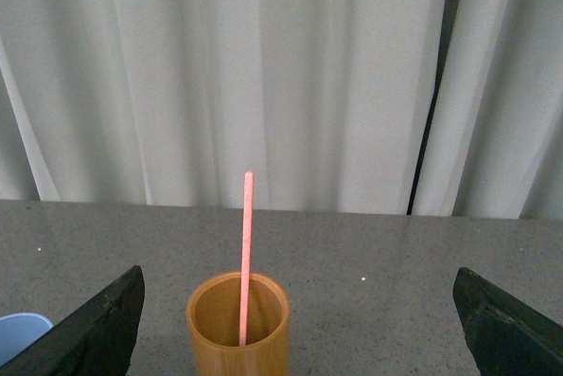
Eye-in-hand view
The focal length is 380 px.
The blue cup: how far in front of the fingers, along the direction the hand points in cm? Leave out the unit. 13.0
How far above or below the gripper's pointing line is the blue cup in the wrist camera image in cm? Leave out the unit. Use signs: + is down. 19.1
Sideways move to line up with the blue cup, please. I need it in cm. Leave out the unit. Count left as positive. 22.4
